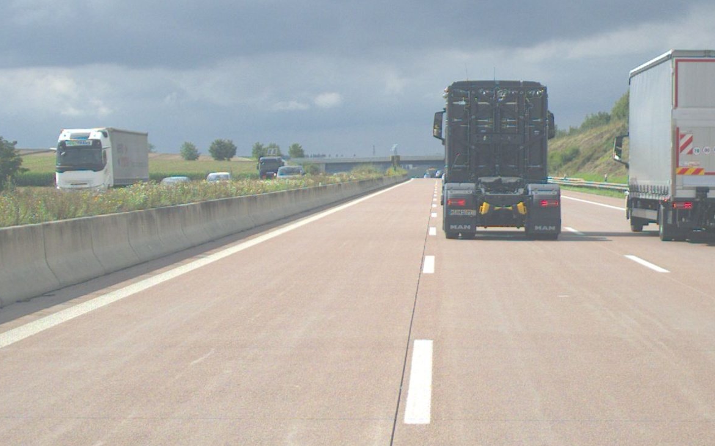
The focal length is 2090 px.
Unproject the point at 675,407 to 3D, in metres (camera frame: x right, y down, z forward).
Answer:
(2.03, 1.17, 13.35)

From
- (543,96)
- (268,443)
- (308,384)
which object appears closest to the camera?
(268,443)

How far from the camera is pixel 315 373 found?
15.4 meters

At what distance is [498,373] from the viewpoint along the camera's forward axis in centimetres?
1550

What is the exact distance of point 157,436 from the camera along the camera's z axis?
11.9 meters

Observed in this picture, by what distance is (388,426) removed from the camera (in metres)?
12.3

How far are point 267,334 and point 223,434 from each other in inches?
274

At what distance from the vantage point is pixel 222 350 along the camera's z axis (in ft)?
56.8

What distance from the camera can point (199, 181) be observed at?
43.6 metres

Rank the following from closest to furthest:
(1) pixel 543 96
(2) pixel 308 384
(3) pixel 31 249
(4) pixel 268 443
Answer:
(4) pixel 268 443, (2) pixel 308 384, (3) pixel 31 249, (1) pixel 543 96

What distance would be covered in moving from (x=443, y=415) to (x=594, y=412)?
0.97 meters

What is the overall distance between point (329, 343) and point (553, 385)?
3.99m

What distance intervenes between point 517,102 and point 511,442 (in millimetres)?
36433

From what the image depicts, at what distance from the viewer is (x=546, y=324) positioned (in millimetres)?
19997

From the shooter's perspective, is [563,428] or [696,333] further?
[696,333]

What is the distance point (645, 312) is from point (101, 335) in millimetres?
6273

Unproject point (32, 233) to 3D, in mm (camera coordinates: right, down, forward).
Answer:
(-3744, 125, 24195)

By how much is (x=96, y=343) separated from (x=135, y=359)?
1.50 metres

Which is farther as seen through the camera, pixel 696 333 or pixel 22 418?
pixel 696 333

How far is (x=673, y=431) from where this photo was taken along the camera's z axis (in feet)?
39.6

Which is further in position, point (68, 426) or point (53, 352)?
point (53, 352)

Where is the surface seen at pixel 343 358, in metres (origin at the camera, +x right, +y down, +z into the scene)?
(-0.12, 1.07, 16.74)

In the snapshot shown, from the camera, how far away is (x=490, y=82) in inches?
1881
